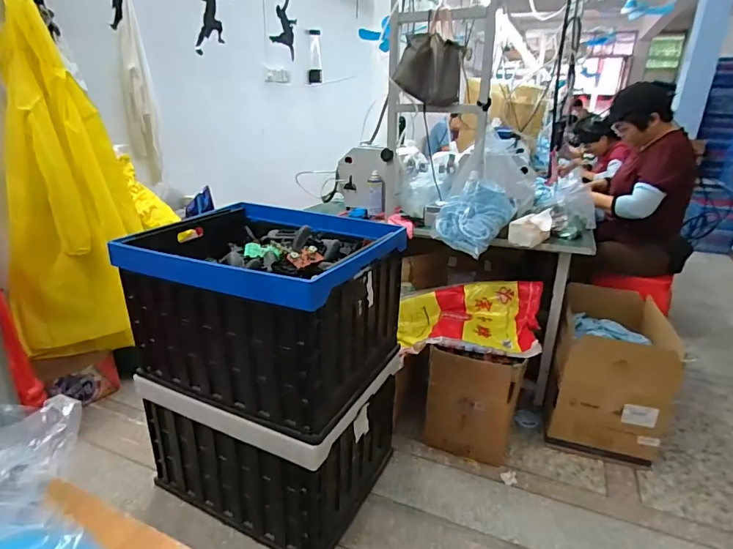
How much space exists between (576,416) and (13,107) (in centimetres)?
213.6

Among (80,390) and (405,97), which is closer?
(405,97)

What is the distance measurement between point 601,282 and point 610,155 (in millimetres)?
1033

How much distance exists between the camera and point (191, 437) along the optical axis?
4.069 ft

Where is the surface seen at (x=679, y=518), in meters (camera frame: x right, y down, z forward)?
(0.948, 0.741, 1.314)

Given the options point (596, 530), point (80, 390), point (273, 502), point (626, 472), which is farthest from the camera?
point (80, 390)

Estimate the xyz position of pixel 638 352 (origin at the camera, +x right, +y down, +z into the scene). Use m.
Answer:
(0.869, 0.250, 1.386)

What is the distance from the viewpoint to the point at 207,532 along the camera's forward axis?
125.8 cm

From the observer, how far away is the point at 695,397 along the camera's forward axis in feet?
5.898

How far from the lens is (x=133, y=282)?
3.766 feet

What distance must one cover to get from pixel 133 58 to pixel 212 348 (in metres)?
1.518

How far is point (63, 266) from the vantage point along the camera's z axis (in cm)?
157.6

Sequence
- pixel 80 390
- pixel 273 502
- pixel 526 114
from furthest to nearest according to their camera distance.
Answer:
pixel 526 114, pixel 80 390, pixel 273 502

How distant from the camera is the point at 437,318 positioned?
5.569 feet

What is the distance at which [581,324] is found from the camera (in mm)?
1692

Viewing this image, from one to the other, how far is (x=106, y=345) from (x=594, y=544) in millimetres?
1839

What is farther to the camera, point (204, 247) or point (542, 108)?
point (542, 108)

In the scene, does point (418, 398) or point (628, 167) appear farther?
point (628, 167)

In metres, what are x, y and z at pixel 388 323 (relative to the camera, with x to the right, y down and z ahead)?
(0.068, 0.149, 1.322)

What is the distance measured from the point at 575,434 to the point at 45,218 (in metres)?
1.994

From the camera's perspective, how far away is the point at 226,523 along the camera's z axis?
48.96 inches

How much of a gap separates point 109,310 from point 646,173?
2.116 meters

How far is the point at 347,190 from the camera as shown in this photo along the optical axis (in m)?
1.860
